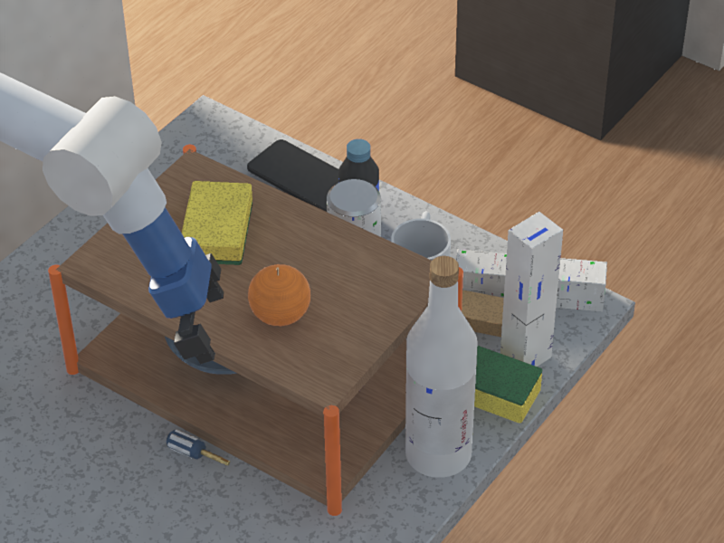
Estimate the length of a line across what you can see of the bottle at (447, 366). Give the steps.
True size ≈ 7.4 cm
Opposite edges: (406, 366), (475, 367)
Apparent size = √((475 - 406)² + (367 - 366)²) = 69 px
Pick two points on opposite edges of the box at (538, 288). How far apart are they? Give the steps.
True size ≈ 6.1 cm
Opposite edges: (505, 286), (557, 290)
Apparent size = √((557 - 505)² + (290 - 286)²) = 52 px
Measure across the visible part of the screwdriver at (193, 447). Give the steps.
True size ≈ 8.0 cm
Opposite edges: (167, 436), (229, 463)
Apparent size = √((229 - 167)² + (463 - 436)²) = 68 px
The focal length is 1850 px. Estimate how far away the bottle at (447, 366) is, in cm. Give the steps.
Depth = focal length × true size / apparent size = 1850 × 7.4 / 69 = 198.4 cm
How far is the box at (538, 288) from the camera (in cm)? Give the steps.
Depth = focal length × true size / apparent size = 1850 × 6.1 / 52 = 217.0 cm
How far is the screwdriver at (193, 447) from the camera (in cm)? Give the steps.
Depth = focal length × true size / apparent size = 1850 × 8.0 / 68 = 217.6 cm
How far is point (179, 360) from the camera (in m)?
2.199
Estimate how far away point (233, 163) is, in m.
2.473
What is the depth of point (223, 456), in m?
2.118
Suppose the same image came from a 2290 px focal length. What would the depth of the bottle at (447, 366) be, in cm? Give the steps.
Depth = focal length × true size / apparent size = 2290 × 7.4 / 69 = 245.6 cm
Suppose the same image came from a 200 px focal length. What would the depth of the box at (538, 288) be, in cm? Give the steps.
Depth = focal length × true size / apparent size = 200 × 6.1 / 52 = 23.5 cm
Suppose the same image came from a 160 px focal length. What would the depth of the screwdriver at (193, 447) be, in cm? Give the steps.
Depth = focal length × true size / apparent size = 160 × 8.0 / 68 = 18.8 cm
